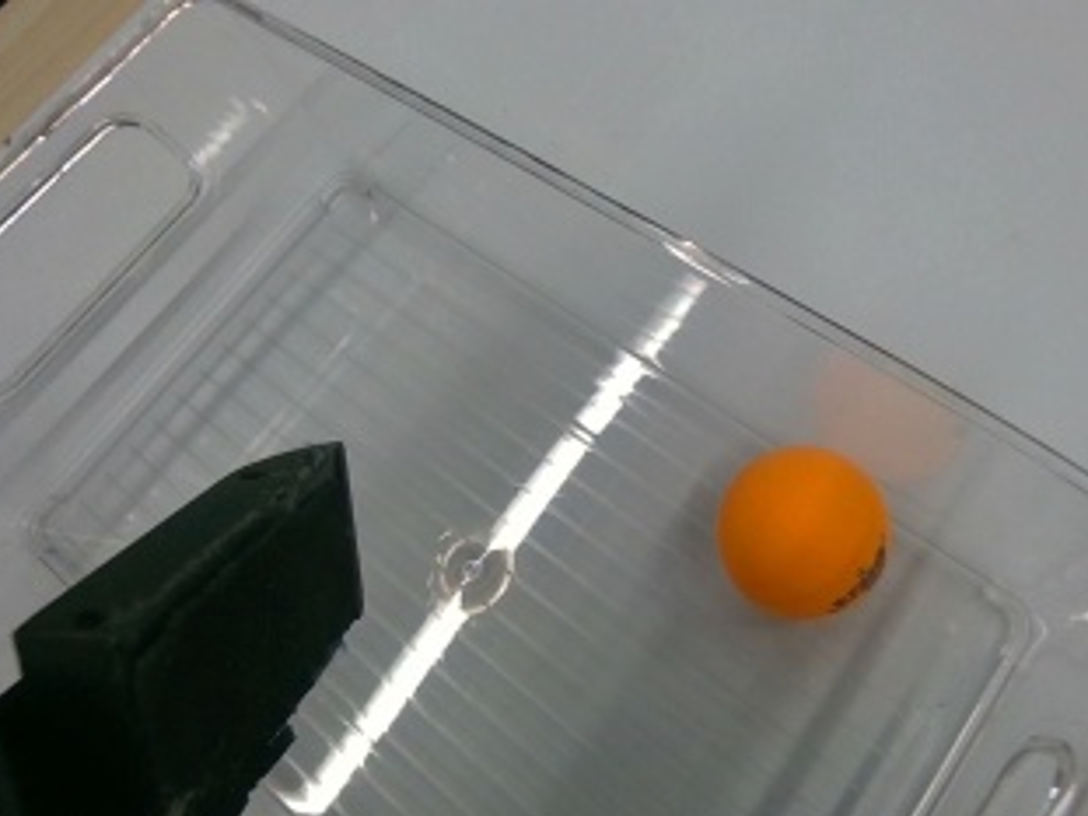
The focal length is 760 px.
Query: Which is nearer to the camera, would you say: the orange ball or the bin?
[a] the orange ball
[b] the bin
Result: a
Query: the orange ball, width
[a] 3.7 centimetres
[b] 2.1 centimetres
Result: a
